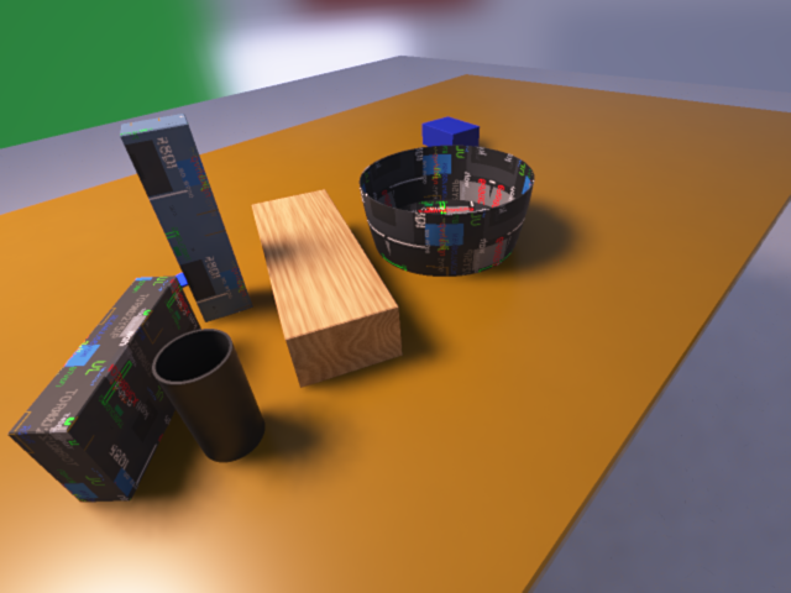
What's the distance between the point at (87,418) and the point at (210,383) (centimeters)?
7 cm
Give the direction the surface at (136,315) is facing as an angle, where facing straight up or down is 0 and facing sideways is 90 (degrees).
0 degrees
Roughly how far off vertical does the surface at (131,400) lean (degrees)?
0 degrees
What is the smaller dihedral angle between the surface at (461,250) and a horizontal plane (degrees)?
82 degrees
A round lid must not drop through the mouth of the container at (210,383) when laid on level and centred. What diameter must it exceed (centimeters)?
4 cm
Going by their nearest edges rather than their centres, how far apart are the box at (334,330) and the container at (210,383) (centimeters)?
3 cm
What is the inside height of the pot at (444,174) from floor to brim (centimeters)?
7 cm
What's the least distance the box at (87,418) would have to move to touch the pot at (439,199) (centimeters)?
18 cm
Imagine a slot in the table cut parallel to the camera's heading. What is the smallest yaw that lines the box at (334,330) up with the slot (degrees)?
18 degrees
